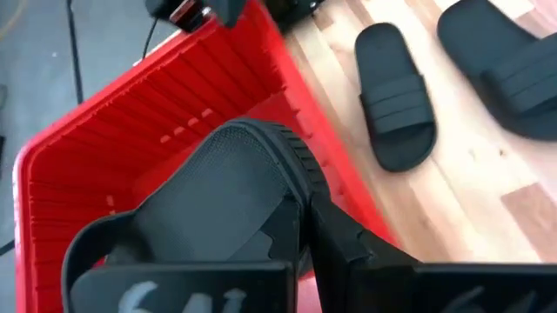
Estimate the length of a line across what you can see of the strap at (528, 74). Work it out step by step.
True size ≈ 6.6 cm
Edge pixels: (518, 53), (541, 102)
Size in the image = √((541 − 518)² + (102 − 53)²) = 54 px
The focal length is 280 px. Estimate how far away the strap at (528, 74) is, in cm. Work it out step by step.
Depth = focal length × true size / size in the image = 280 × 6.6 / 54 = 34.2 cm
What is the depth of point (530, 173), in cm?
36.0
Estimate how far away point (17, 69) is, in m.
3.12
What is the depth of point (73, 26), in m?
2.83
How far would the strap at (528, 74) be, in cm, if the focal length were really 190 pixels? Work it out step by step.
Depth = focal length × true size / size in the image = 190 × 6.6 / 54 = 23.2 cm
